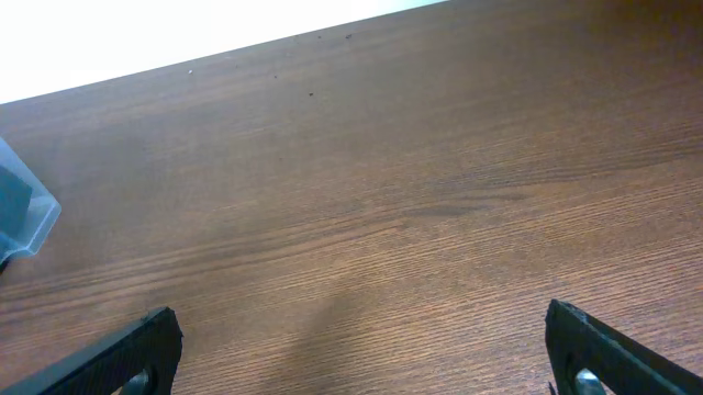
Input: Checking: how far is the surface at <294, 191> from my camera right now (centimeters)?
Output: 32.3 cm
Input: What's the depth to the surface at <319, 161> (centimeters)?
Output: 34.6 cm
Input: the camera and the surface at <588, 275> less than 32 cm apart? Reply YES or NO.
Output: YES
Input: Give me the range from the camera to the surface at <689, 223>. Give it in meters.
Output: 0.246 m
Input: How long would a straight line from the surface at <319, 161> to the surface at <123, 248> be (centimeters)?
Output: 18.8 cm
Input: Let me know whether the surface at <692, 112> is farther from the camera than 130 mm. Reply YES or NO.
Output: YES
